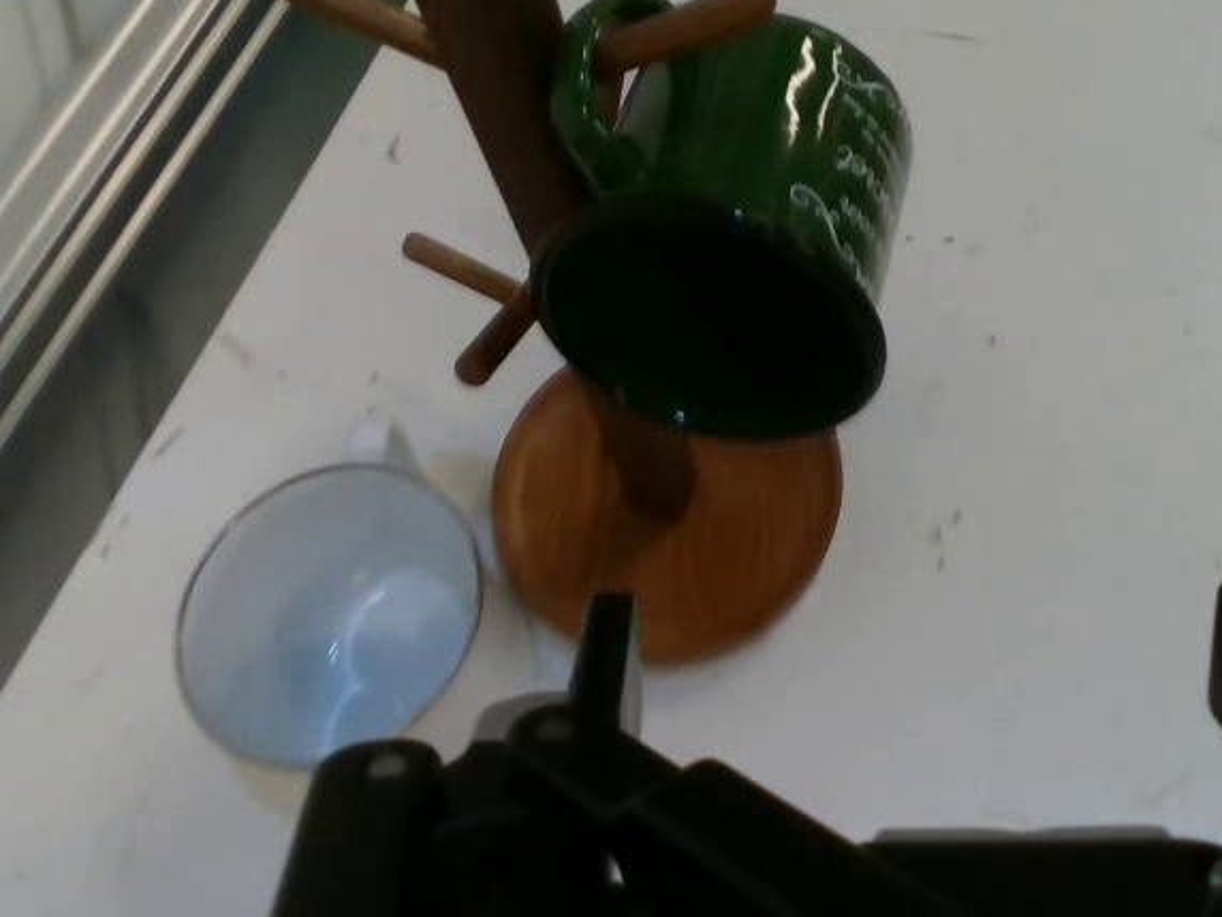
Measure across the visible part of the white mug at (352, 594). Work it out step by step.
Physical span ~ 11.2 cm
Endpoints: (197, 721), (459, 508)
Apparent span = sqrt((459 - 197)**2 + (721 - 508)**2) = 338 px
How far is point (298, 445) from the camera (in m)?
0.60
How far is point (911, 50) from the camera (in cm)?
65.1
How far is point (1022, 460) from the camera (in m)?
0.54
